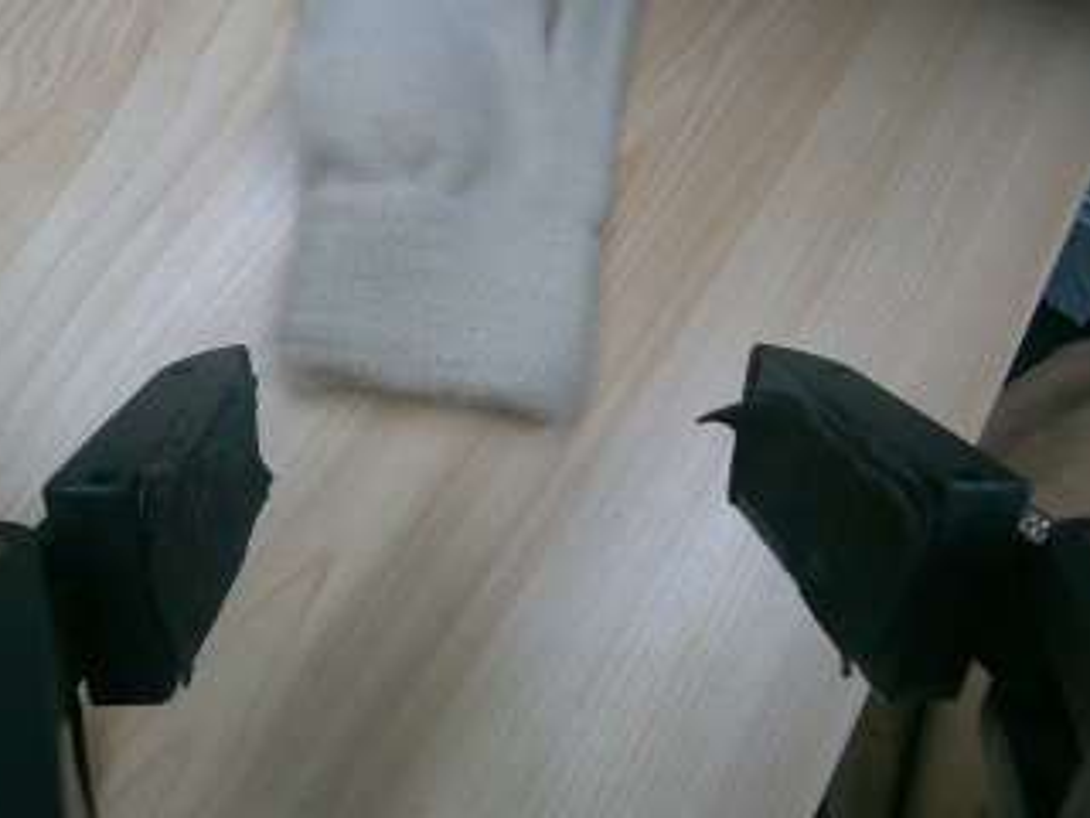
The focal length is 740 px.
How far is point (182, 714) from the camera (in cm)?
15.7
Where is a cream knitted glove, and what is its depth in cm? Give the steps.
Position in the image: (458, 93)
Edges: (306, 175), (601, 211)
Apparent size = √((601 − 306)² + (211 − 175)²) = 297 px
Actual size ≈ 7.8 cm
Distance = focal length × actual size / apparent size = 740 × 7.8 / 297 = 19.4 cm
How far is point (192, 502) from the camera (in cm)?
8.2
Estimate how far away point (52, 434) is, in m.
0.173
